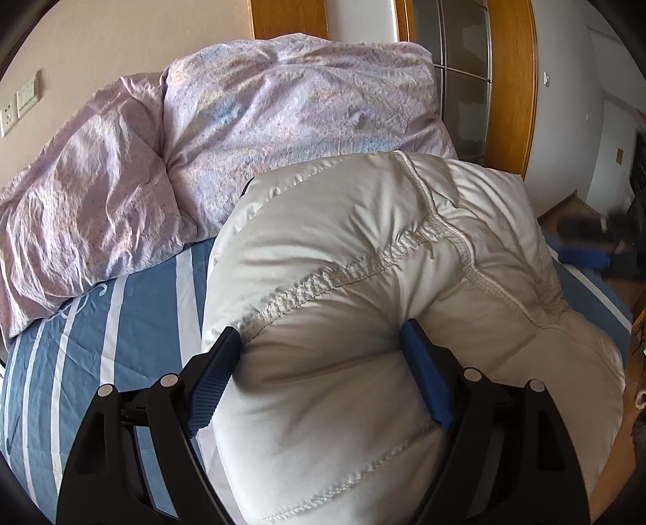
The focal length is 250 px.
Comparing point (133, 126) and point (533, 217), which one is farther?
point (133, 126)

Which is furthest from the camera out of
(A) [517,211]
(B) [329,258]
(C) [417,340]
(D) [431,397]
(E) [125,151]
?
(E) [125,151]

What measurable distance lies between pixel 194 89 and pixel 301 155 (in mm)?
212

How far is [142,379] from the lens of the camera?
0.19m

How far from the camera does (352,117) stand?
355mm

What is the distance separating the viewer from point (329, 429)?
0.08m

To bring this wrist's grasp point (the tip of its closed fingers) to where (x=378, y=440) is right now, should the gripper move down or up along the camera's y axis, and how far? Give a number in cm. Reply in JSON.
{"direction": "down", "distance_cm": 2.9}

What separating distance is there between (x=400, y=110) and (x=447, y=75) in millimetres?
856

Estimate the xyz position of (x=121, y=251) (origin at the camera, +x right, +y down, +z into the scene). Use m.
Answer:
(-0.308, -0.017, 0.290)

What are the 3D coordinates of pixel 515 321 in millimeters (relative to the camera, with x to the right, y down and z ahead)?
(102, 31, 100)

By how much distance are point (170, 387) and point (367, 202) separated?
12.7 centimetres

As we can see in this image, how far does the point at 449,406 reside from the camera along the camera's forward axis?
0.06m

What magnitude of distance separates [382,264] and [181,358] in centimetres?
22.3

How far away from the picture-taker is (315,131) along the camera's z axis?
1.114 feet

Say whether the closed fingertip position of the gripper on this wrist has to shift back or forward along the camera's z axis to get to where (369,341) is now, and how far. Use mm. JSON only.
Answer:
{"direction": "back", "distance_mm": 26}

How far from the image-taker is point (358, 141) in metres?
0.37

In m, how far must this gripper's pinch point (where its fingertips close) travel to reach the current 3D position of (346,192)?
0.08

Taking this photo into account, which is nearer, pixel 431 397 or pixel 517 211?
pixel 431 397

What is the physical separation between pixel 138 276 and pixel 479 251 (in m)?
0.44

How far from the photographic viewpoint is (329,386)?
9.1 centimetres

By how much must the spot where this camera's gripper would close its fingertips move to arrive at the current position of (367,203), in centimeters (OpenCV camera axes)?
(2.6, -6.7, 0.4)

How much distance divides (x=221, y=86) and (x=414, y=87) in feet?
1.18

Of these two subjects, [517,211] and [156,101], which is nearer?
[517,211]

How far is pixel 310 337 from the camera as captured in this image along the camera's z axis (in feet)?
0.34

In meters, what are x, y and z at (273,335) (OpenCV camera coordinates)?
(-0.021, 0.032, 0.105)

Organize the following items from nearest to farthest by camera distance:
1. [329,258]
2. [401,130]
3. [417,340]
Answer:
1. [417,340]
2. [329,258]
3. [401,130]

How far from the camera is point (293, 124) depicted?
1.105 feet
